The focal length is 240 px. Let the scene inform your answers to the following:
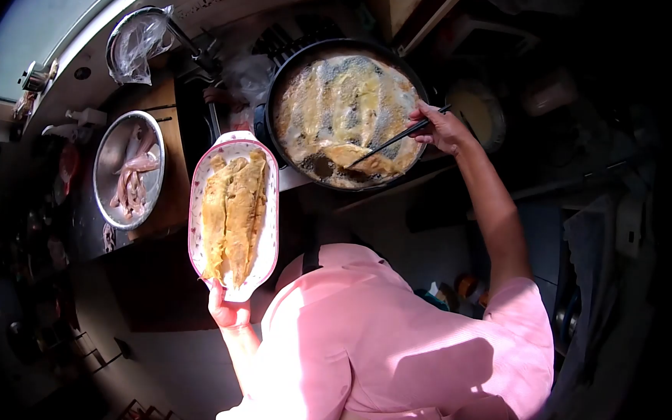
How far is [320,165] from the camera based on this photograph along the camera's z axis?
0.53 m

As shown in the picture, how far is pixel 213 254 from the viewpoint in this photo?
37.4 cm

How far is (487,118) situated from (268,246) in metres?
0.72

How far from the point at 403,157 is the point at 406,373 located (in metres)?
0.46

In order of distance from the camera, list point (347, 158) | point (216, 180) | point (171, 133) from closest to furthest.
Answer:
point (216, 180) → point (347, 158) → point (171, 133)

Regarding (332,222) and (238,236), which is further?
(332,222)

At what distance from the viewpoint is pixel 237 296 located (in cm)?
36.3

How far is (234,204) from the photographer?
1.240 ft

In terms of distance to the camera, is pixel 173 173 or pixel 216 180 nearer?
pixel 216 180

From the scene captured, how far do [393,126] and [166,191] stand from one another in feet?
2.27

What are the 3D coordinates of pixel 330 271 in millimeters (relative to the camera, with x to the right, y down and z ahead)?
(-8, 98, 370)

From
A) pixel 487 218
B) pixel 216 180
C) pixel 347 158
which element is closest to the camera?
pixel 487 218

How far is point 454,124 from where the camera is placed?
14.79 inches

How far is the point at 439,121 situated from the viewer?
1.253 ft

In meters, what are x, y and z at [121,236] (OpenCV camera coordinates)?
(-0.767, 0.099, 0.588)

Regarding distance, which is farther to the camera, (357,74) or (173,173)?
(173,173)

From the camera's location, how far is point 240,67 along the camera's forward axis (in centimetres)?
57.7

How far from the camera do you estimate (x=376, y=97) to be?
0.52 m

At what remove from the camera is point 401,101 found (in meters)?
0.53

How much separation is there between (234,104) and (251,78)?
0.410 feet

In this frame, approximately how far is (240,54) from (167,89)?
0.27 m

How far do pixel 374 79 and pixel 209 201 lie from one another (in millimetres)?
471

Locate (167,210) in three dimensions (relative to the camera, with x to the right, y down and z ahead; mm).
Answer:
(-532, 2, 615)
